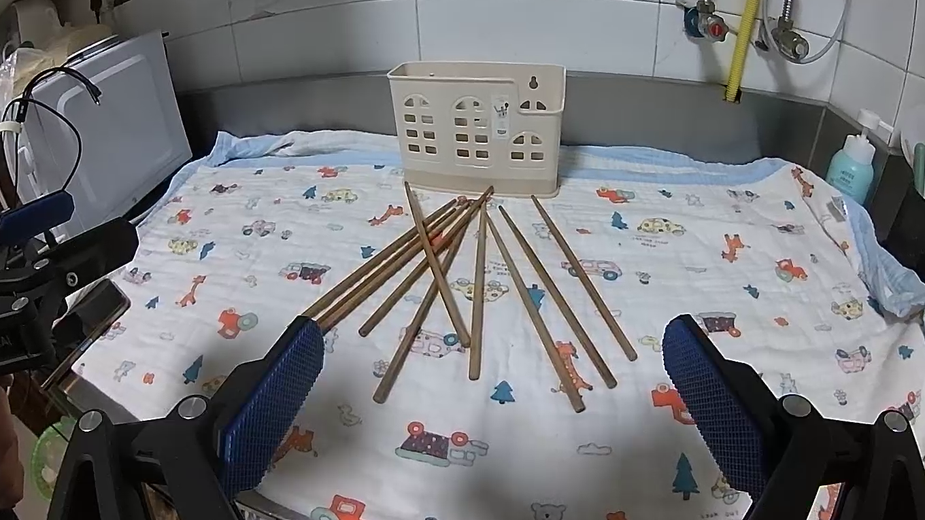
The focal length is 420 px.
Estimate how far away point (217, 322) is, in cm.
31.9
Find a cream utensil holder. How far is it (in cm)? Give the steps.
Pixel: (477, 124)
Opposite edges: (396, 125), (560, 131)
Size in the image = sqrt((560 - 396)**2 + (131 - 125)**2) = 164 px
Real size ~ 18.8 cm
Distance = focal length * real size / size in the image = 420 * 18.8 / 164 = 48.1 cm
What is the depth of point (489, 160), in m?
0.473
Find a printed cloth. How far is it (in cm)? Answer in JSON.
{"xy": [729, 230], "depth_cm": 41.9}
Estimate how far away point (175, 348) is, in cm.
28.6
